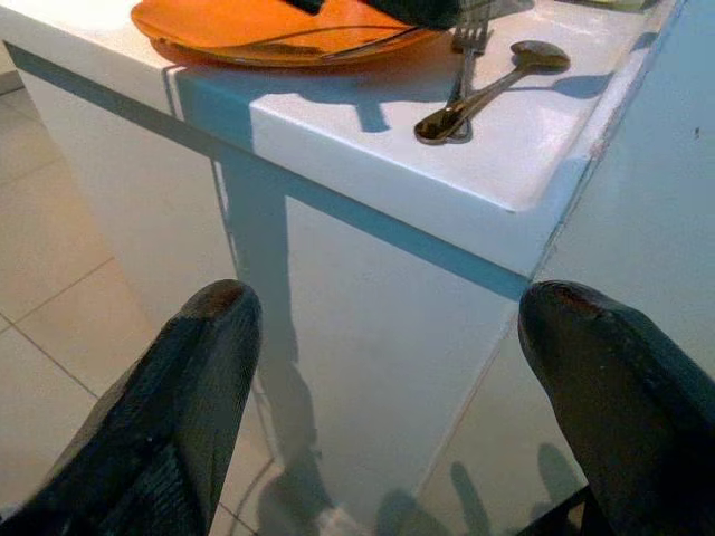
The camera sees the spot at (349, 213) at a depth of 29.1 cm.
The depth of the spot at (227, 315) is 8.2 cm.
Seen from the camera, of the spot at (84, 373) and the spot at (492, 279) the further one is the spot at (84, 373).
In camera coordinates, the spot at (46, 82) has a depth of 44.8 cm.
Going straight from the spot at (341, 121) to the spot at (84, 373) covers 93.0 cm.
